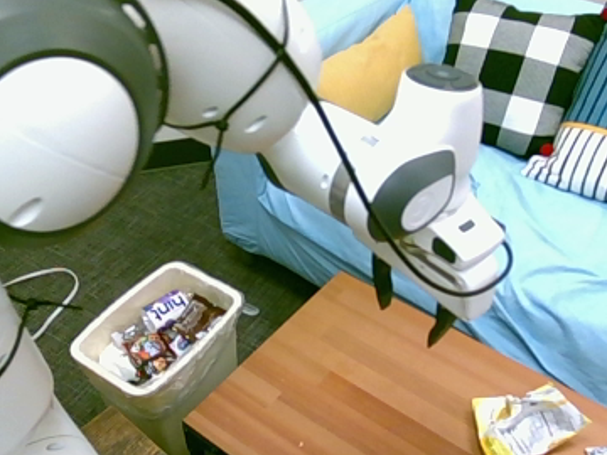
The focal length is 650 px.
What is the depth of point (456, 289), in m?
0.712
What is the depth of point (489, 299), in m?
0.712
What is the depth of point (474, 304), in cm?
69.8
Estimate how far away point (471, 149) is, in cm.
62.5
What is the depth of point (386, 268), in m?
0.821
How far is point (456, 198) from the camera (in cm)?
66.2
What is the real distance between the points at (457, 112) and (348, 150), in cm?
10.4
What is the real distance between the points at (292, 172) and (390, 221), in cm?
11.1
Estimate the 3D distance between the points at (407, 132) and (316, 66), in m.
0.193
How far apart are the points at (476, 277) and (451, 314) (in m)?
0.101
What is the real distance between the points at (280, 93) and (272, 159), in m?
0.238
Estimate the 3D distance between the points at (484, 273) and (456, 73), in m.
0.205
